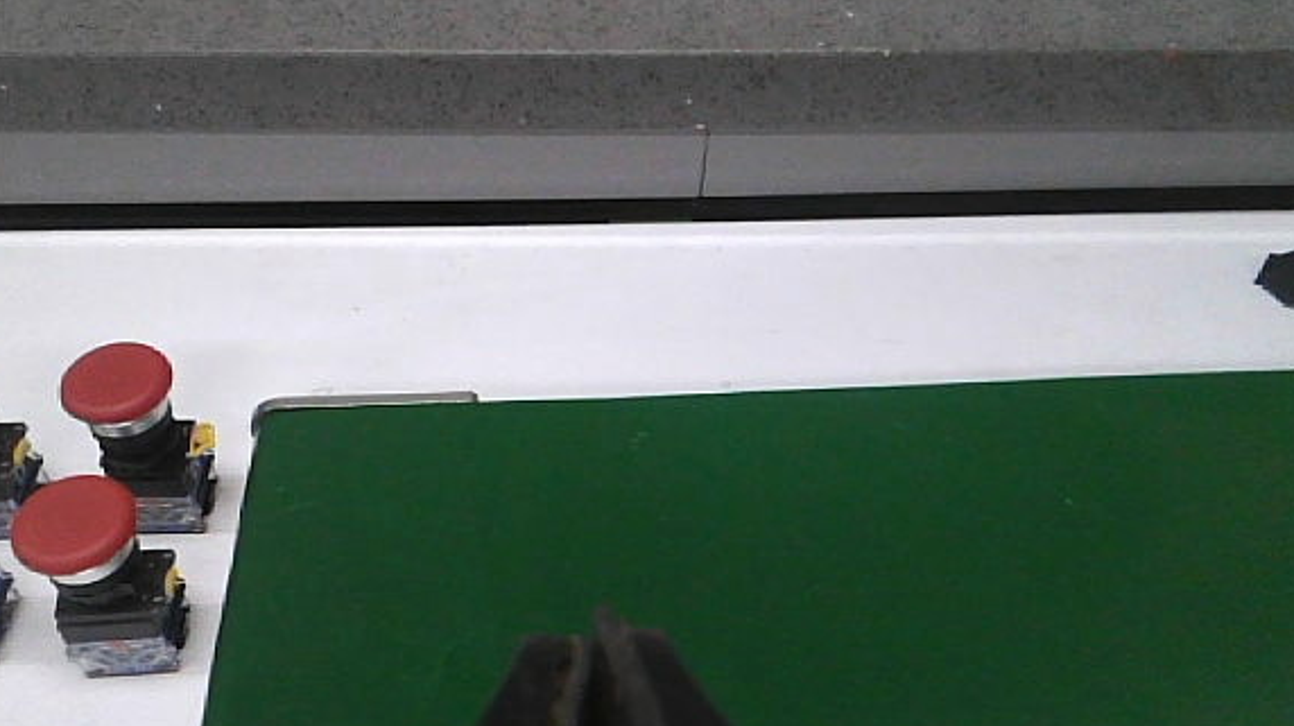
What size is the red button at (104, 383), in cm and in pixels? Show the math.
Physical size ≈ 3.7 cm
Edges: (62, 383), (170, 383)
Size in the image = 170 − 62 = 108 px
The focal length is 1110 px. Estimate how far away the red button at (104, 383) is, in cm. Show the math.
Depth = focal length × physical size ÷ size in the image = 1110 × 3.7 ÷ 108 = 38.0 cm
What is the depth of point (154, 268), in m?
0.546
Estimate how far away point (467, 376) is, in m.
0.501
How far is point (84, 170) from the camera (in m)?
0.547
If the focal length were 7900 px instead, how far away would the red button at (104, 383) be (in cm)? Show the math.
Depth = focal length × physical size ÷ size in the image = 7900 × 3.7 ÷ 108 = 270.6 cm
